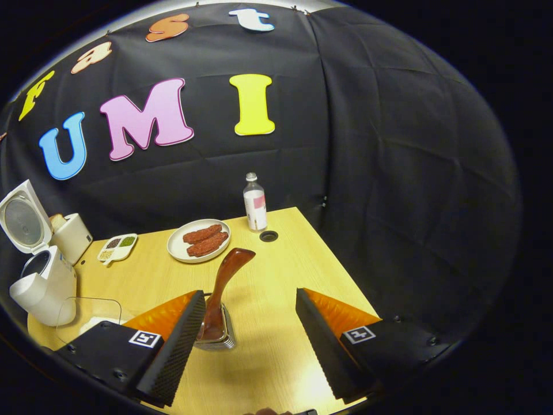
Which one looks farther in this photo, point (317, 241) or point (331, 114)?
point (331, 114)

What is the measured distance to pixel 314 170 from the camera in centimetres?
84.2

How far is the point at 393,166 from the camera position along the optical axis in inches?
22.58

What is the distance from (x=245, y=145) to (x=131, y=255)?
0.618 meters

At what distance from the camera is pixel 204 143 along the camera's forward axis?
0.606 m

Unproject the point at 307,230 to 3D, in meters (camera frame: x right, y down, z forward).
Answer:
(0.096, 0.079, 0.550)

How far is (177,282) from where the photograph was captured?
367 mm

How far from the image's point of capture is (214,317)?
20.9 cm

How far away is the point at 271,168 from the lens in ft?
2.474

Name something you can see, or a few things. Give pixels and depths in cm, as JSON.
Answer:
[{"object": "yellow table", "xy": [281, 259], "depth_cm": 44.1}, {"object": "chopstick holder", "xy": [218, 334], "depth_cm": 18.9}]

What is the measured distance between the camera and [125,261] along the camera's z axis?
1.365ft

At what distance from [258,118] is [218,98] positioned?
179 mm

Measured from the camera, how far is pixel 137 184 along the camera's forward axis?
56.4 cm

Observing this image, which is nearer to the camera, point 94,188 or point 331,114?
point 94,188

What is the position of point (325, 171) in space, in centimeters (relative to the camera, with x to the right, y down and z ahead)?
(24.5, -19.8, 87.0)

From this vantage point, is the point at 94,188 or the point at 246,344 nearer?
the point at 246,344

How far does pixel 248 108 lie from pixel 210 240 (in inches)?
21.81

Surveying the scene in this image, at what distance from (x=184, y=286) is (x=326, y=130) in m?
0.866
